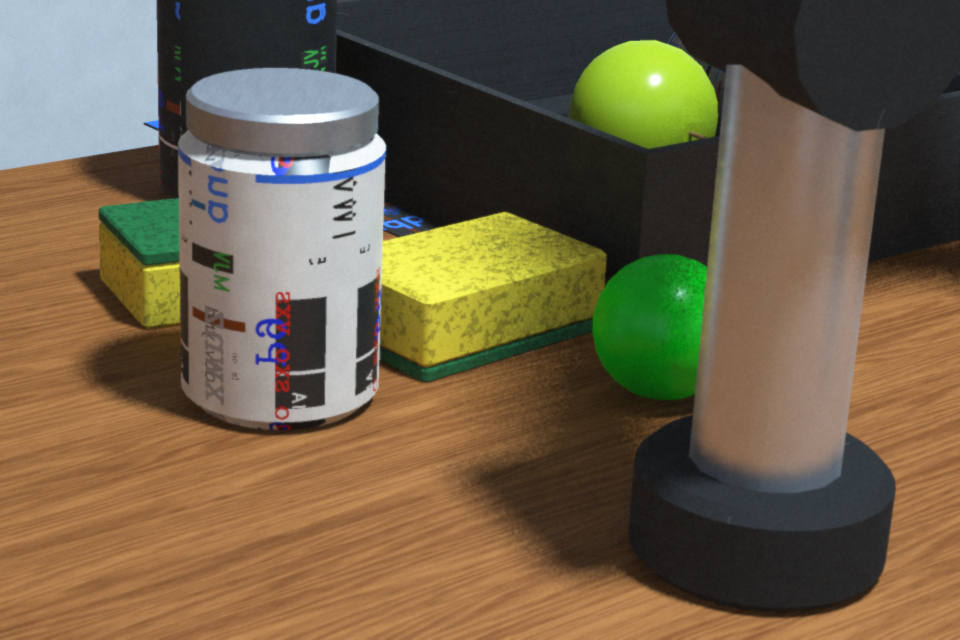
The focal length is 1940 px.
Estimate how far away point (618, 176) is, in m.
0.822
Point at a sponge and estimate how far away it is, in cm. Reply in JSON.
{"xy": [483, 294], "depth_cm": 76.9}
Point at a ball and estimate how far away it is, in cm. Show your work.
Position in the image: (652, 326)
Endpoints: (640, 395), (653, 256)
Apparent span = √((653 − 640)² + (395 − 256)²) = 140 px
Actual span ≈ 5.4 cm
Depth = focal length × actual span / apparent span = 1940 × 5.4 / 140 = 74.8 cm
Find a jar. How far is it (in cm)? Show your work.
Position in the image: (280, 246)
Endpoints: (282, 68), (282, 429)
Apparent span = 429 − 68 = 361 px
Actual span ≈ 13.5 cm
Depth = focal length × actual span / apparent span = 1940 × 13.5 / 361 = 72.5 cm
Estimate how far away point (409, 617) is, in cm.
59.6
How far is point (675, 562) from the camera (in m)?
0.613
